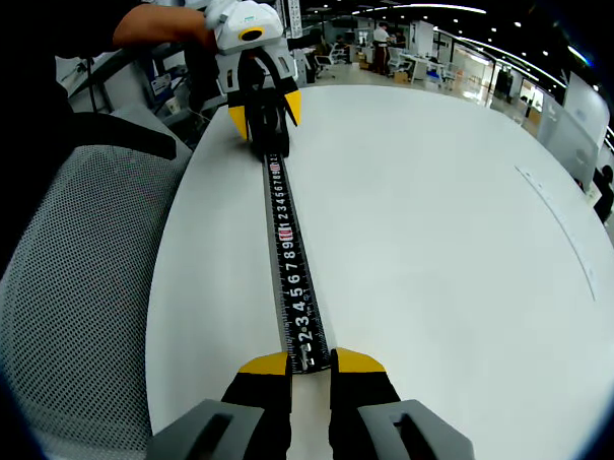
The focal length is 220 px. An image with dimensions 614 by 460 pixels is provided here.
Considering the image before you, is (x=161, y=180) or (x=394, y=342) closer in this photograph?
(x=394, y=342)

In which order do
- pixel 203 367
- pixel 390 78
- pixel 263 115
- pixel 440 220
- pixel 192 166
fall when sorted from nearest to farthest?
pixel 203 367 → pixel 440 220 → pixel 263 115 → pixel 192 166 → pixel 390 78

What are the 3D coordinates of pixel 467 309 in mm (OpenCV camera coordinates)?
(127, 60, 127)

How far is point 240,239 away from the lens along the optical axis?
0.607ft

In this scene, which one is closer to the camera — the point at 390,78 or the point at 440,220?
the point at 440,220

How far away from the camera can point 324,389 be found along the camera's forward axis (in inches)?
4.18

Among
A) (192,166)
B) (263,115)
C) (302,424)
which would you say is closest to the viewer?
(302,424)

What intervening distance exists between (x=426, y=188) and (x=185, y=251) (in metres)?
0.258

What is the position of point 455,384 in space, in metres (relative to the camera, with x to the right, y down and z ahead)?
(0.104, 0.106, 0.094)

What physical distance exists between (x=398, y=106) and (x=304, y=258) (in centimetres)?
39.8

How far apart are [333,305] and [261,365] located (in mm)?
74

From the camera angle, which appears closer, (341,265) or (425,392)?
(425,392)

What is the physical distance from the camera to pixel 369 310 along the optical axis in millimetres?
138

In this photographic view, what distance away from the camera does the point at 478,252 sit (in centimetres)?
15.6

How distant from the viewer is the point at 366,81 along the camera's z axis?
290.0 cm

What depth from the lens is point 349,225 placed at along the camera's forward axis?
0.603 ft

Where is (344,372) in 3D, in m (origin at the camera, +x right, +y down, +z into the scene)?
(0.015, 0.058, 0.073)

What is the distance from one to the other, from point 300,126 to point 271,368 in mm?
321

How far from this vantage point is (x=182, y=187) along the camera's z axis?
24.9cm

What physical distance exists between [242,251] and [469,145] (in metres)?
0.388

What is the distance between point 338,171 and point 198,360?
226mm

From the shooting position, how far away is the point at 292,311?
0.425 ft

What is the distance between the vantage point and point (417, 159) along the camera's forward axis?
0.792 ft
